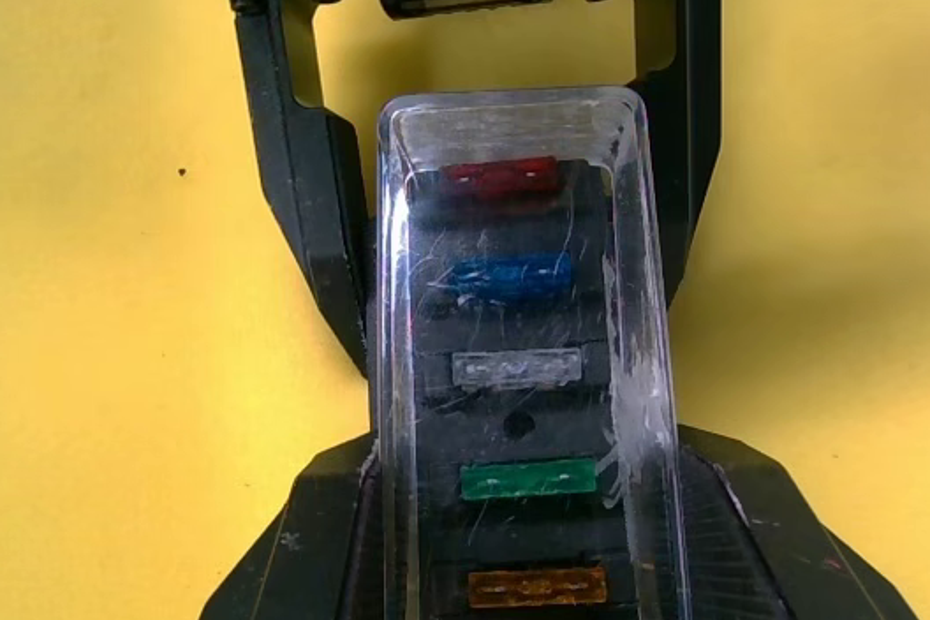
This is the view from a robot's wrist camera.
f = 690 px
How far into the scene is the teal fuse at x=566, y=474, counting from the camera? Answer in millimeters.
I'd estimate 88 mm.
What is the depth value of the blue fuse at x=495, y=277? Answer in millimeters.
Roughly 96 mm from the viewpoint.
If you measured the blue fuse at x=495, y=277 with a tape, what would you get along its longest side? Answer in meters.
Maybe 0.017 m.
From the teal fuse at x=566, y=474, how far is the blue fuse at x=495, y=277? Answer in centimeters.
2.9 cm
